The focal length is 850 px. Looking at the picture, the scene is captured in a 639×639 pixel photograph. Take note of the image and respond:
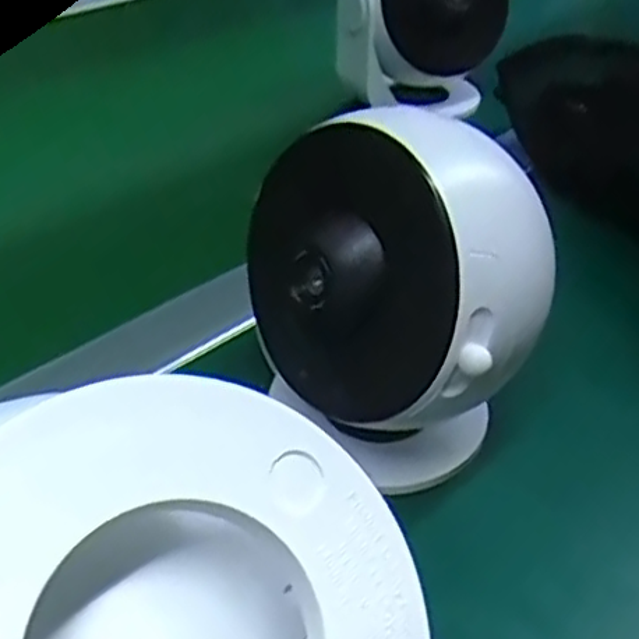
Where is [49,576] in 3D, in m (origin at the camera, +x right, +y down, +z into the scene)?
(-0.038, 0.036, 0.120)

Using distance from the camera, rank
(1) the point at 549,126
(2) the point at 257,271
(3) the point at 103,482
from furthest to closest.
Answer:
(1) the point at 549,126 > (2) the point at 257,271 > (3) the point at 103,482

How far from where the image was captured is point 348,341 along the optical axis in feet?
0.894

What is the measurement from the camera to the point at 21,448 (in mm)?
135

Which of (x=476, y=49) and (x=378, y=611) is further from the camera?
(x=476, y=49)

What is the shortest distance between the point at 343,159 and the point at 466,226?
1.93 inches

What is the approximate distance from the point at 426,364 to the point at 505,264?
39mm

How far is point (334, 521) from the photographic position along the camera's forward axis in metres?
0.143

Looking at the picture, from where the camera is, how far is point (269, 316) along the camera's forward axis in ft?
0.990

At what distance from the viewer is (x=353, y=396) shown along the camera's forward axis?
27.6 cm

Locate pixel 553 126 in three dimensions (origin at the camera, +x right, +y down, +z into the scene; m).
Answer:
(0.134, -0.110, 0.480)

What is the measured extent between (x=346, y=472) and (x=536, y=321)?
143mm

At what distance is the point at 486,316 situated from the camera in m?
0.246

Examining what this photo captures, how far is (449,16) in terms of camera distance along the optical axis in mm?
504

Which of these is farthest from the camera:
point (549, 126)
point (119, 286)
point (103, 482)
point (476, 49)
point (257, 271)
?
point (119, 286)

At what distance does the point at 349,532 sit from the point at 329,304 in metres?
0.137

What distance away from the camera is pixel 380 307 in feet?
0.865

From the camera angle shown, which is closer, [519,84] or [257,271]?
[257,271]

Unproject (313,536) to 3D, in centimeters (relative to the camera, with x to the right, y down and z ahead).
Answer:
(-0.1, 3.6, 14.0)

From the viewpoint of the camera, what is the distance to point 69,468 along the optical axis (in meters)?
0.135

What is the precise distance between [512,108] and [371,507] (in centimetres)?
40.0

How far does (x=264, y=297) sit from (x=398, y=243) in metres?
0.065

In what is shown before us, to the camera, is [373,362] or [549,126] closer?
[373,362]
